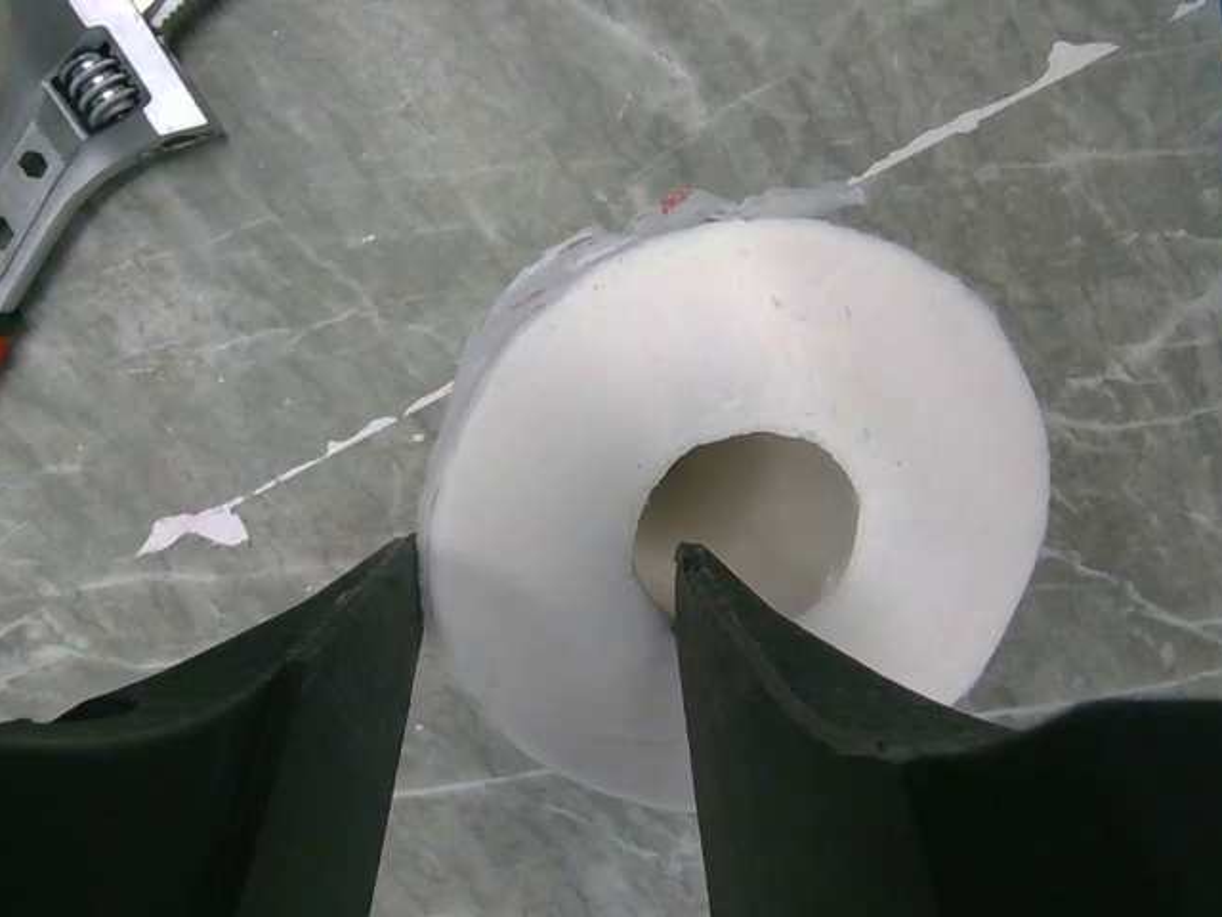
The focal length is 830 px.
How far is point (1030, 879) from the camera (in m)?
0.04
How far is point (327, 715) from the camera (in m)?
0.09
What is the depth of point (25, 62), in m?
0.21
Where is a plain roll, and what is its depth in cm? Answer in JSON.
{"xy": [743, 390], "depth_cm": 13.9}
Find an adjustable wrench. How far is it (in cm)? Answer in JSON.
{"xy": [104, 109], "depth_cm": 21.0}
